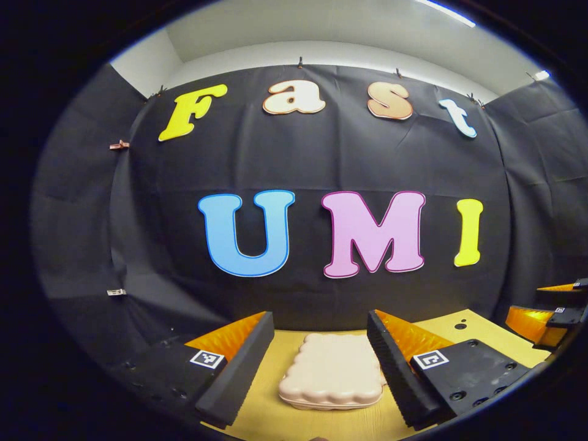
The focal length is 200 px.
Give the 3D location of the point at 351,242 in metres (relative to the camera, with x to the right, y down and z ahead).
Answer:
(0.176, 0.077, 0.594)

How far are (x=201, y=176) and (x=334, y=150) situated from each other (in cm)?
46.9

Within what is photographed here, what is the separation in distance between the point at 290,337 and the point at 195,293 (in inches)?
17.57

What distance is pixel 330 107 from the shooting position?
1.954ft

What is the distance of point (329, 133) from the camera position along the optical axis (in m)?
0.596

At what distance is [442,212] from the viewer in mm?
551

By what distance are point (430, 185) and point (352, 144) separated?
31.8 cm

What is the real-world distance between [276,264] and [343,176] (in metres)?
0.380

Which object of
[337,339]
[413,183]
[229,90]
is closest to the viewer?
[337,339]

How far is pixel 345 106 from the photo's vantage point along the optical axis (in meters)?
0.592

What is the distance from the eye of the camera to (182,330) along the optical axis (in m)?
0.661

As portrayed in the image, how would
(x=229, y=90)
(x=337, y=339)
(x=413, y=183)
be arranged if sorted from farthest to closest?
(x=229, y=90)
(x=413, y=183)
(x=337, y=339)

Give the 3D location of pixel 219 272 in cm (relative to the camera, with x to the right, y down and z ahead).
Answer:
(-27.7, 20.8, 66.7)

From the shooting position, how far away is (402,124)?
1.865ft

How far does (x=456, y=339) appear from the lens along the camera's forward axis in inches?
16.03

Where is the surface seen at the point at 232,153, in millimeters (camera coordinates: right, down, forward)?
(-217, -256, 622)

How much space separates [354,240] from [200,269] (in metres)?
0.570

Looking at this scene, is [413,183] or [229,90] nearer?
[413,183]

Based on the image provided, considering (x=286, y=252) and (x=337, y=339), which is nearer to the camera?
(x=337, y=339)

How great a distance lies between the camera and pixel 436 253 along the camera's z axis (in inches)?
22.13

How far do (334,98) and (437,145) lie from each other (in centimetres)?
43.8

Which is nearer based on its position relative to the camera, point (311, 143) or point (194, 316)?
point (311, 143)

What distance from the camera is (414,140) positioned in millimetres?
562
